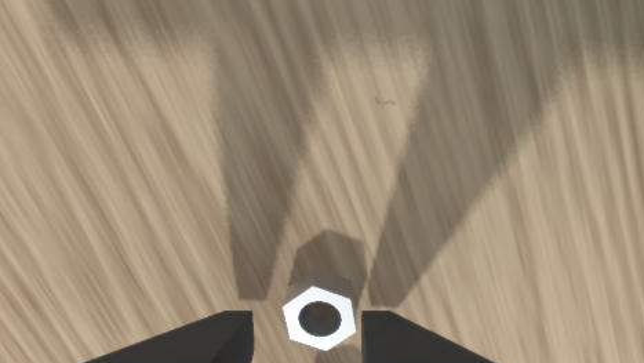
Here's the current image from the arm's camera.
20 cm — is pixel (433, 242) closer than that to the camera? yes
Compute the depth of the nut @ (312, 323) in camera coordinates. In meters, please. I'd estimate 0.140 m.
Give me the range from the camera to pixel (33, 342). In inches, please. Approximately 6.0 in.
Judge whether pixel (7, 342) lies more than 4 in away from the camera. yes
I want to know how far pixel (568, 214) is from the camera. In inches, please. It's about 5.1 in away.
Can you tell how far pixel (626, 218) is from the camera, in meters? Looks like 0.128 m.
